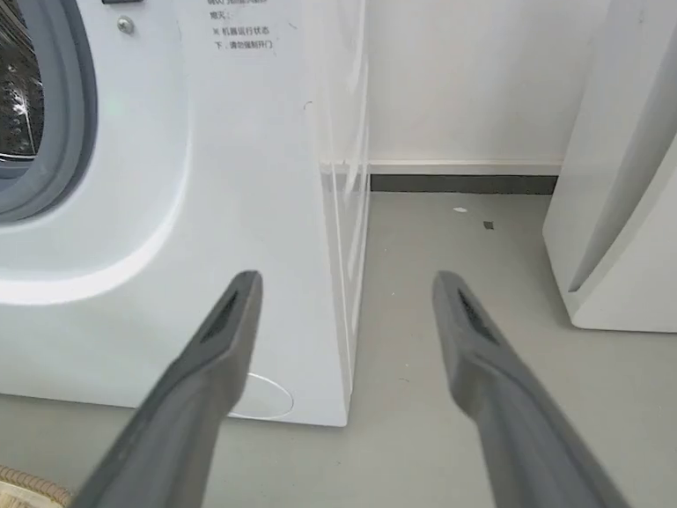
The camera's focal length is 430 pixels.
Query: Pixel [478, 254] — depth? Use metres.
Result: 0.750m
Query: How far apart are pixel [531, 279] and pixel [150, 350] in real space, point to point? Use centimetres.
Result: 56.7cm
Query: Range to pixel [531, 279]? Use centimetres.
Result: 69.7cm
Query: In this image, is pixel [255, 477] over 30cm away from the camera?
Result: yes
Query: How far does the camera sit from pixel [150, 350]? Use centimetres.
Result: 43.4cm
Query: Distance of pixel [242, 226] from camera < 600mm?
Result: yes
